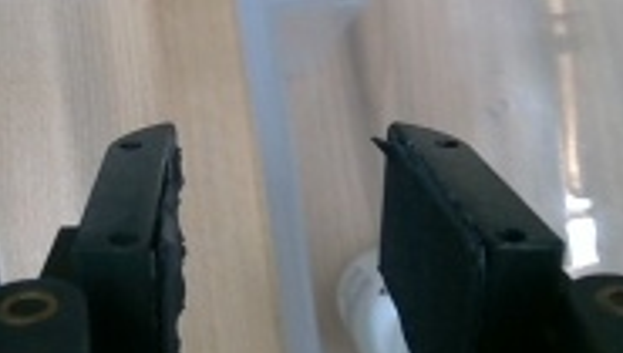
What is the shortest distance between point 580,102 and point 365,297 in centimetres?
8.8

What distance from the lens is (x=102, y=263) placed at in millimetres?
72

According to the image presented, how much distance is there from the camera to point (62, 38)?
215 millimetres

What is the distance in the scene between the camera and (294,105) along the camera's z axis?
0.728 feet

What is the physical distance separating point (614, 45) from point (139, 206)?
0.628 feet

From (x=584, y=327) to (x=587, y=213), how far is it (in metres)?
0.174

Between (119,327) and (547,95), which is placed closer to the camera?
(119,327)

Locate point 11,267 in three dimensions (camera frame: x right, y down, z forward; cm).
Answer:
(-9.1, 2.8, 21.5)

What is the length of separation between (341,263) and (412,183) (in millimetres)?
136

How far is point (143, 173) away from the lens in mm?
89

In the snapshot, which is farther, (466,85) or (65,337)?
(466,85)

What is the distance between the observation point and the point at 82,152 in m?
0.217

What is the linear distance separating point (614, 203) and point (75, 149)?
16.3 centimetres

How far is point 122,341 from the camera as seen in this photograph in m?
0.074

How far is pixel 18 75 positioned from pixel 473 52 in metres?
0.139

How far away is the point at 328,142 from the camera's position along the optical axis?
0.735 feet

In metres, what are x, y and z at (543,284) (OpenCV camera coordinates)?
(0.022, 0.010, 0.075)

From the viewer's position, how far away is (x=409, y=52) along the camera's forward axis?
225mm

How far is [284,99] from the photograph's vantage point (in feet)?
0.715

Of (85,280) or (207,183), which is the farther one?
(207,183)

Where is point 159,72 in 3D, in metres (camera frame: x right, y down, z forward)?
(-0.046, -0.032, 0.219)
